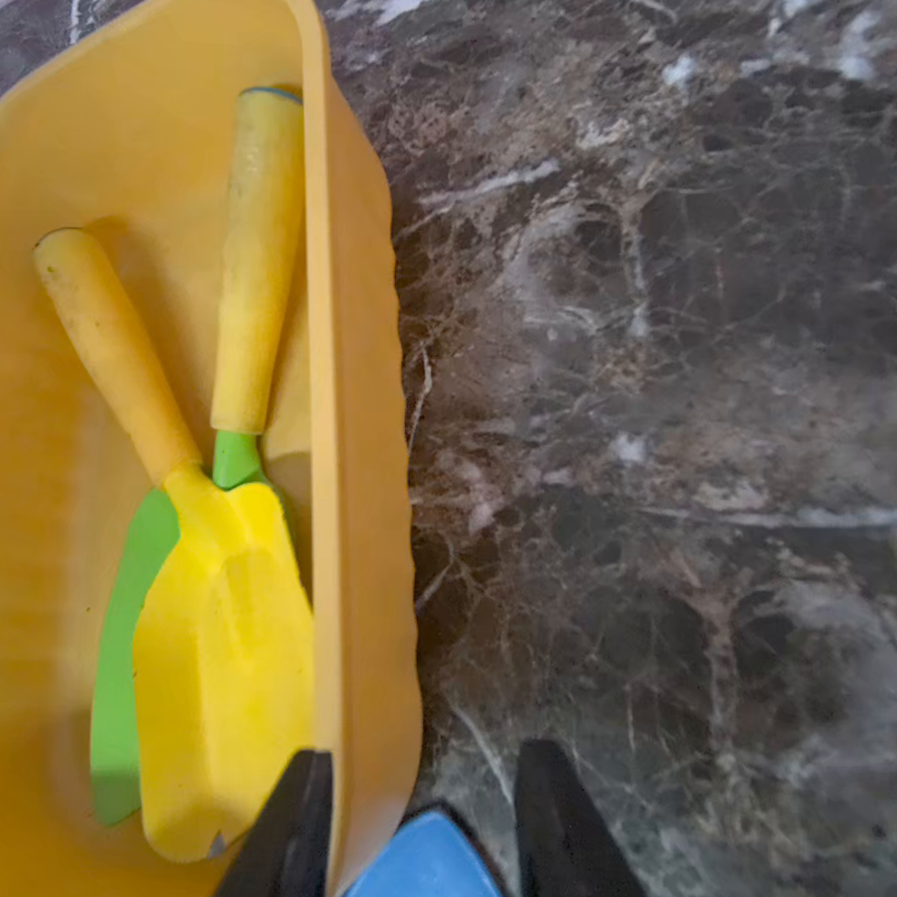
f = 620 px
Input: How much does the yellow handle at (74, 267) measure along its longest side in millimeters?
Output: 93 mm.
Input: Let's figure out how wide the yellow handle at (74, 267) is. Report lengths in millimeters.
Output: 22 mm.
